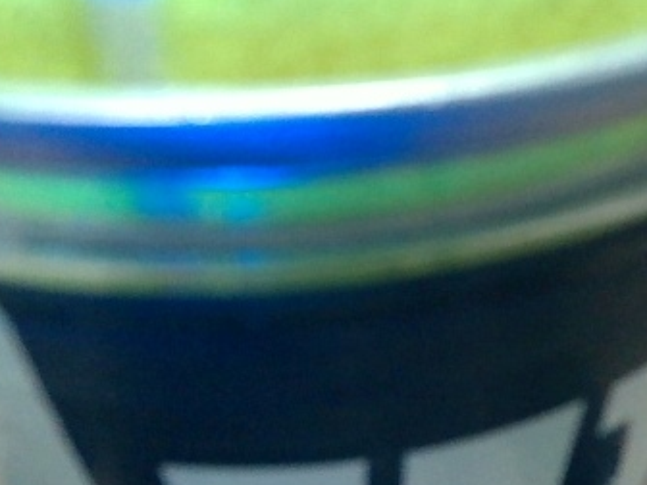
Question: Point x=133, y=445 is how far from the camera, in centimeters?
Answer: 5.4 cm

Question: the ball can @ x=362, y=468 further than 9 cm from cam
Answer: no

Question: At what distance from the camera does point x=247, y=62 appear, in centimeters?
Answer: 8.5 cm

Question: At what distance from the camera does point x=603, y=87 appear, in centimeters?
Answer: 6.0 cm

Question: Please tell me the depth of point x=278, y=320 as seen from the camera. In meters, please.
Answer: 0.052 m

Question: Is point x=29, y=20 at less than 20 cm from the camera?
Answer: yes

